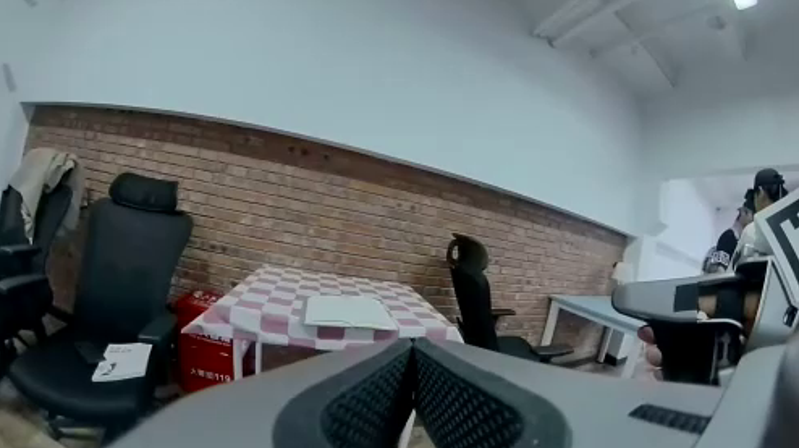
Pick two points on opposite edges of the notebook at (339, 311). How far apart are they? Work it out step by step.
True span ≈ 29.2 cm
Endpoints: (302, 309), (390, 314)
Apparent span = sqrt((390 - 302)^2 + (314 - 309)^2) = 88 px
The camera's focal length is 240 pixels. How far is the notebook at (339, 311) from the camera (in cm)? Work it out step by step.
Depth = focal length * true span / apparent span = 240 * 29.2 / 88 = 79.6 cm
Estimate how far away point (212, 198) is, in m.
1.073
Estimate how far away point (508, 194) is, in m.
1.626
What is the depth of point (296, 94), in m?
1.078
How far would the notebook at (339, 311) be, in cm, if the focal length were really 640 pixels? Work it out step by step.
Depth = focal length * true span / apparent span = 640 * 29.2 / 88 = 212.4 cm
